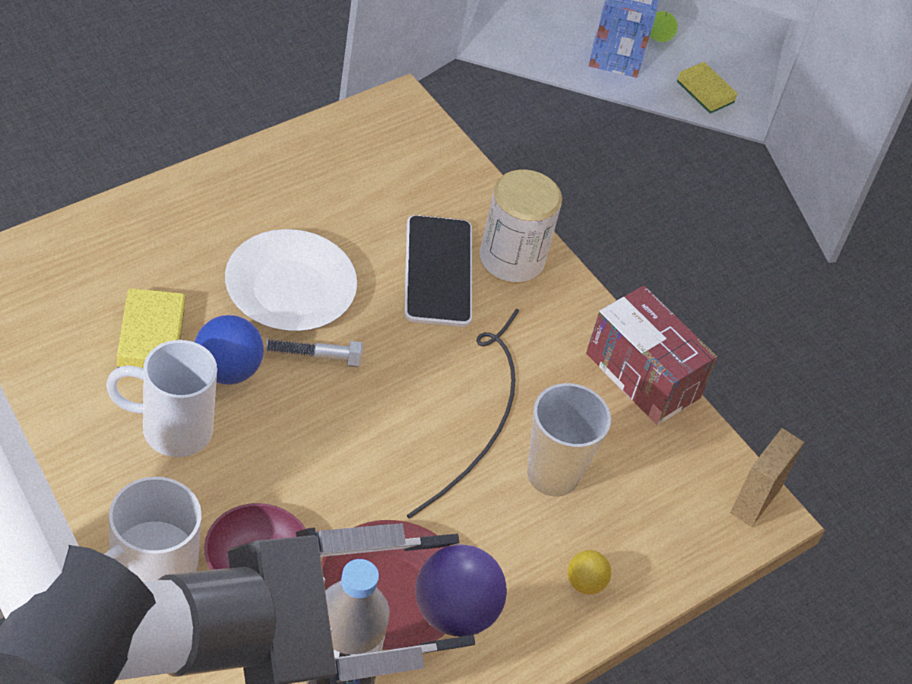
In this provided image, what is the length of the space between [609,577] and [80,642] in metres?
0.77

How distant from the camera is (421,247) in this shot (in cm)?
201.2

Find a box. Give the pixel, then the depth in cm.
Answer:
[767, 477], 178.7 cm

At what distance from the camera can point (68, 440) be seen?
1.80 metres

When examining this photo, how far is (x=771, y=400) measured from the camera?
3006 millimetres

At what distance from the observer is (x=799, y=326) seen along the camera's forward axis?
10.220ft

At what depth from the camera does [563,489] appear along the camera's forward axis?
182.7 centimetres

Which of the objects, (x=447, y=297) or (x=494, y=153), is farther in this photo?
(x=494, y=153)

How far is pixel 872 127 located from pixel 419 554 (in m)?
1.54

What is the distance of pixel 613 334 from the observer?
190.2 centimetres

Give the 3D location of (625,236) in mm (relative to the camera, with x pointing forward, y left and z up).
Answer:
(3188, -296, 184)

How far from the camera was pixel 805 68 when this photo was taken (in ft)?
10.47

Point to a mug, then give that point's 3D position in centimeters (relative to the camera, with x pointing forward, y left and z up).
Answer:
(169, 413), at (174.9, 27.5, -6.8)

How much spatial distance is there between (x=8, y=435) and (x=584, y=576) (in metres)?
0.74

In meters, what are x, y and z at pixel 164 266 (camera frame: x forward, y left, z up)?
(1.954, 0.313, 0.081)

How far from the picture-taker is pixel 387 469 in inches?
72.10

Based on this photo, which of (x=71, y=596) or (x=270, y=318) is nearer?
(x=71, y=596)

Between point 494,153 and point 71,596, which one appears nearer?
point 71,596

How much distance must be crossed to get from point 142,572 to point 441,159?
667 millimetres
